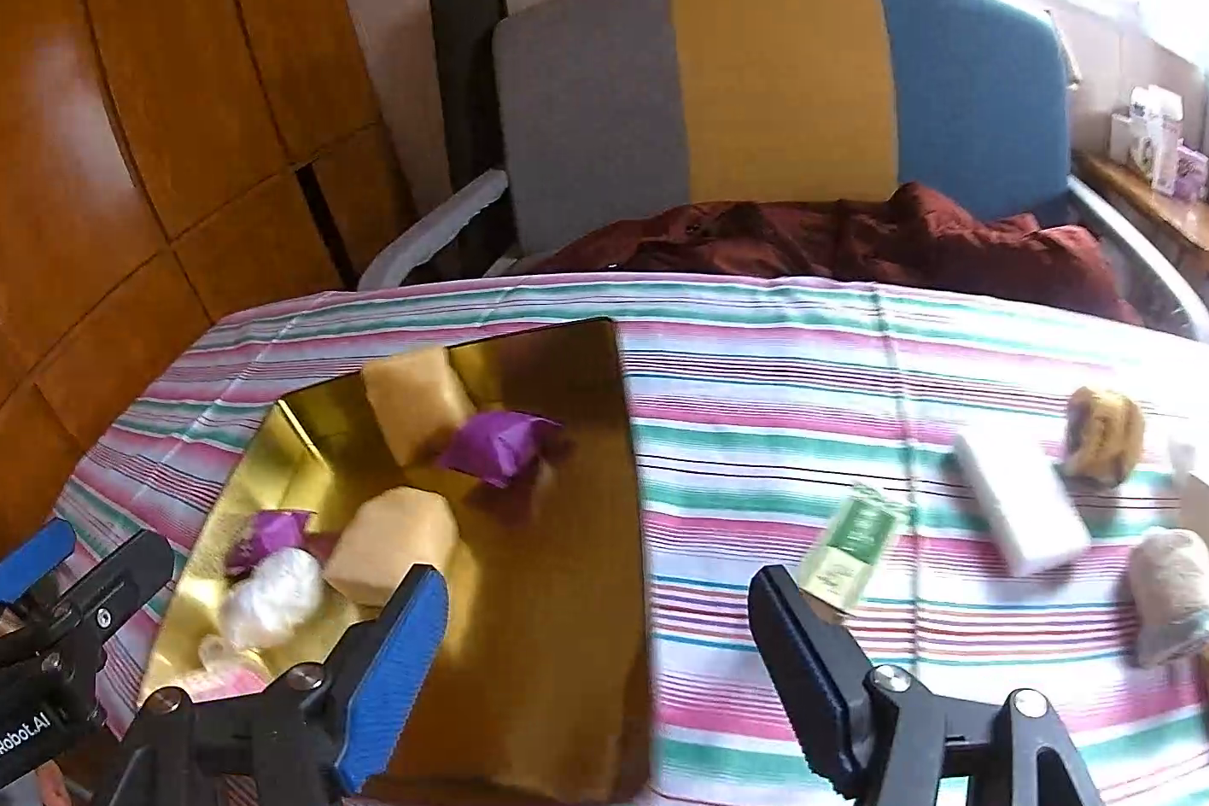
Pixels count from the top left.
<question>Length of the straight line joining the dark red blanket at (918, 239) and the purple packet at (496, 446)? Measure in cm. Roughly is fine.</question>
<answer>about 61 cm</answer>
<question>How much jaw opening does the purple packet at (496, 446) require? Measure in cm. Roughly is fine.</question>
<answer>about 5 cm</answer>
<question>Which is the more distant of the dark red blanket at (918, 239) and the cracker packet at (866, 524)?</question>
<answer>the dark red blanket</answer>
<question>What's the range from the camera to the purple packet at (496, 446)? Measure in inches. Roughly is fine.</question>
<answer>about 12 in</answer>
